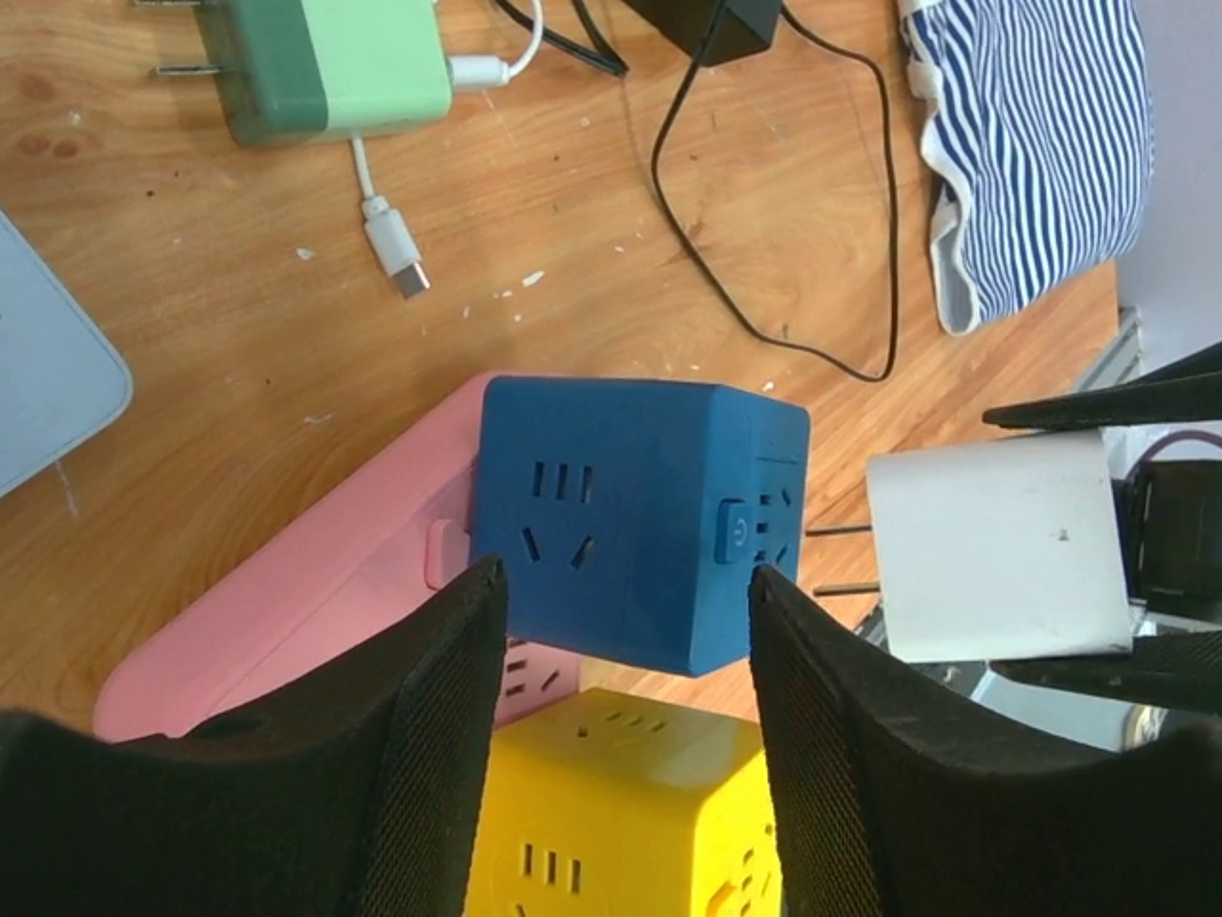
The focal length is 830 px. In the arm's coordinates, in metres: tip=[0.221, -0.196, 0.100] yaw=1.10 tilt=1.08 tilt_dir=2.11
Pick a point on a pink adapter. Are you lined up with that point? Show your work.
Pink adapter: pixel (359, 562)
Going straight down, the gripper lands at: (471, 541)
Gap right in the image ≈ -0.025 m
Gap up in the image ≈ -0.003 m
Image right, in the arm's axes = (cos(yaw), sin(yaw)) = (cos(1.10), sin(1.10)) = (0.454, 0.891)
Image up, in the arm's axes = (-sin(yaw), cos(yaw)) = (-0.891, 0.454)
Move = gap right * image right + gap up * image up = -0.025 * (0.454, 0.891) + (-0.003) * (-0.891, 0.454) = (-0.009, -0.024) m
New position = tip + move = (0.221, -0.196) + (-0.009, -0.024) = (0.212, -0.220) m
Distance to move = sqrt((-0.009)^2 + (-0.024)^2) = 0.026 m
Lined up (within 0.02 m)? 0.026 >= 0.02, so no
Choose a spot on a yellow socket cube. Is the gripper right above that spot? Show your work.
Yellow socket cube: pixel (629, 797)
Going straight down, the gripper lands at: (471, 541)
Gap right in the image ≈ 0.015 m
Gap up in the image ≈ -0.051 m
Image right, in the arm's axes = (cos(yaw), sin(yaw)) = (cos(1.10), sin(1.10)) = (0.454, 0.891)
Image up, in the arm's axes = (-sin(yaw), cos(yaw)) = (-0.891, 0.454)
Move = gap right * image right + gap up * image up = 0.015 * (0.454, 0.891) + (-0.051) * (-0.891, 0.454) = (0.052, -0.010) m
New position = tip + move = (0.221, -0.196) + (0.052, -0.010) = (0.273, -0.206) m
Distance to move = sqrt(0.052^2 + (-0.010)^2) = 0.053 m
Lined up (within 0.02 m)? 0.053 >= 0.02, so no
